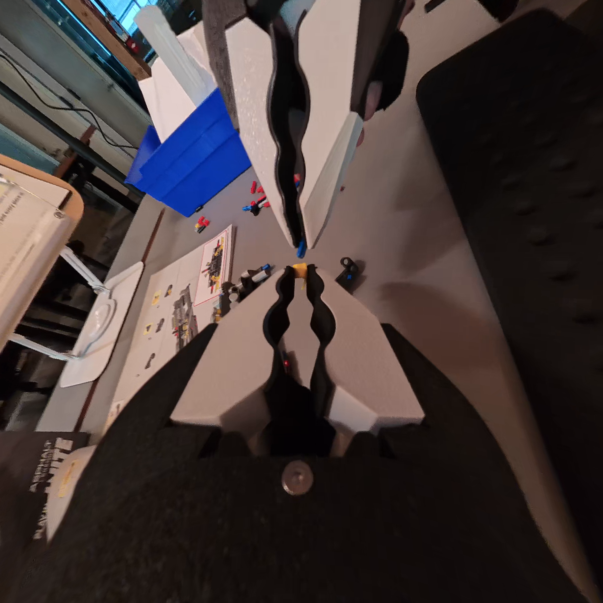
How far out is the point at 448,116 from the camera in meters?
0.202

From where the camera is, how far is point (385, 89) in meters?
0.121

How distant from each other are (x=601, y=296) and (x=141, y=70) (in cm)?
473.8

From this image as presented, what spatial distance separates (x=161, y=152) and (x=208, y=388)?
41.1 cm

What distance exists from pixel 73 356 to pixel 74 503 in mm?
528

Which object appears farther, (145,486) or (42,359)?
(42,359)

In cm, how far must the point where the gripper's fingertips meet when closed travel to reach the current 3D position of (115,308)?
45.5

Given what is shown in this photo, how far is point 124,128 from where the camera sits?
428.6 cm

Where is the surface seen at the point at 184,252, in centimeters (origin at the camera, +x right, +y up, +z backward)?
(-19.0, 8.0, -41.0)

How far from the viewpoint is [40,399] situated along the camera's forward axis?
236.0 cm

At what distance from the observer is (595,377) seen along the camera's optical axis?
10.1cm

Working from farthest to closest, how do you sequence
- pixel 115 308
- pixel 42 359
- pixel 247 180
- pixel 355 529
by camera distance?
1. pixel 42 359
2. pixel 115 308
3. pixel 247 180
4. pixel 355 529

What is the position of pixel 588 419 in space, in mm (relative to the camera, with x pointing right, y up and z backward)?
(111, -46, -98)

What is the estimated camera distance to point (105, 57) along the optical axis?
422.6 centimetres

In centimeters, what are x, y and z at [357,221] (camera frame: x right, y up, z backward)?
(5.2, 7.4, -23.3)

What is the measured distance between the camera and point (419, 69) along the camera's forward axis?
278mm

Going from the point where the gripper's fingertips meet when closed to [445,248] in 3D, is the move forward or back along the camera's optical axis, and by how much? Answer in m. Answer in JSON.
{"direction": "forward", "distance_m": 0.025}

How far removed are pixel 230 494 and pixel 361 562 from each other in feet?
0.080

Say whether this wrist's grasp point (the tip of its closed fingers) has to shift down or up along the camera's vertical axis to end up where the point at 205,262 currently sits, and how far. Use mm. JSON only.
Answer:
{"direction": "up", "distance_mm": 40}

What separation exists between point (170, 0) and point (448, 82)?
7.139 meters

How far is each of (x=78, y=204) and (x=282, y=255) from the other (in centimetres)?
37.5

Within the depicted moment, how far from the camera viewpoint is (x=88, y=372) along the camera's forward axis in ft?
1.344

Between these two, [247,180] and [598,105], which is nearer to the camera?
[598,105]

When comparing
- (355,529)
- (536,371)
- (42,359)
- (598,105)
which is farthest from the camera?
(42,359)

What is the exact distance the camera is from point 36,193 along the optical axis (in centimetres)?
37.3

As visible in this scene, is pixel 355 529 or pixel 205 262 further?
pixel 205 262

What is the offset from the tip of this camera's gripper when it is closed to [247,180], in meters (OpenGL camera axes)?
(-0.084, 0.176, -0.244)
